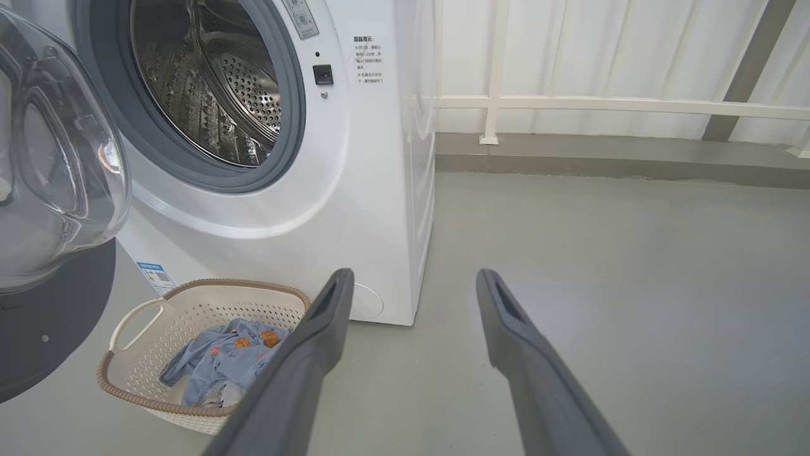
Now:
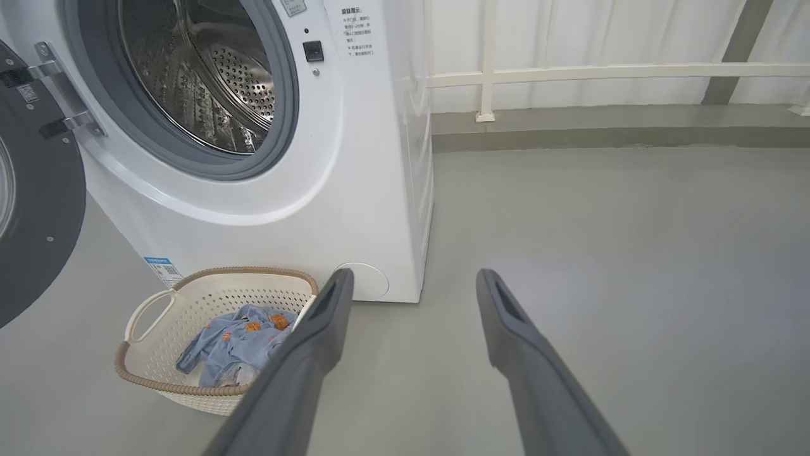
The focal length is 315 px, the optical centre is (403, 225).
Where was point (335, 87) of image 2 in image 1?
[343, 110]
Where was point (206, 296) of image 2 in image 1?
[196, 307]
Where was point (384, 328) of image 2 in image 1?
[376, 350]
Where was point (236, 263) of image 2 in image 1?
[229, 275]
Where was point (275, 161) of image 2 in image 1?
[278, 176]
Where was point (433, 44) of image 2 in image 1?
[441, 66]
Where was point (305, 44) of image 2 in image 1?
[315, 67]
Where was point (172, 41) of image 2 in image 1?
[183, 48]
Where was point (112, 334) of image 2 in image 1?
[97, 338]
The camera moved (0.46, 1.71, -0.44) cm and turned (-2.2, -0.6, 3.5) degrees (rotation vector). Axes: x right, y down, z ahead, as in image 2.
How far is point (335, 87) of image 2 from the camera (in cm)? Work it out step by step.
Same point in image 1: (343, 110)
Lens distortion: small
Without the rotation = (343, 110) rotated by (2.2, 0.6, -3.5) degrees = (338, 100)
Disparity in y = 100 − 87 = 13 px
Pixels from centre = 100 − 225 = -125 px
Depth = (focal length × move down − pixels from centre × move ahead) ÷ disparity = (315 × 1.71 − (-125) × (-0.44)) ÷ 13 = (538.65 − 55) ÷ 13 = 483.65 ÷ 13 = 37.2 cm
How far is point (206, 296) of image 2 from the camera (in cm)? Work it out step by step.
Same point in image 1: (196, 307)
Lens distortion: small
Without the rotation = (196, 307) rotated by (2.2, 0.6, -3.5) degrees = (208, 306)
Disparity in y = 306 − 296 = 10 px
Pixels from centre = 306 − 225 = 81 px
Depth = (focal length × move down − pixels from centre × move ahead) ÷ disparity = (315 × 1.71 − 81 × (-0.44)) ÷ 10 = (538.65 − (-35.64)) ÷ 10 = 574.29 ÷ 10 = 57.4 cm
